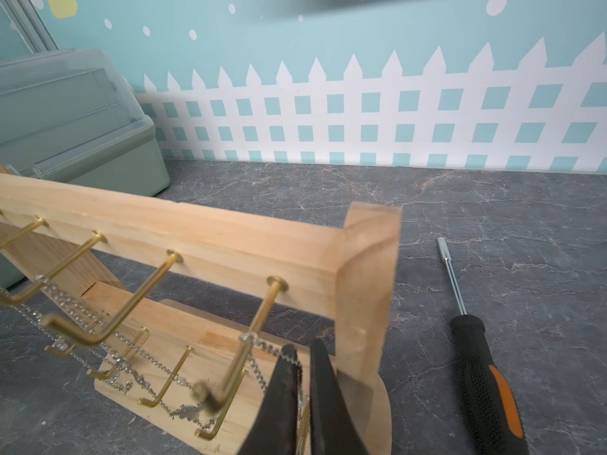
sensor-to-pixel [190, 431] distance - 0.197 m
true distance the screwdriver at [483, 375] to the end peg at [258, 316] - 0.193 m
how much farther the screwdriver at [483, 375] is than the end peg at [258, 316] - 0.110 m
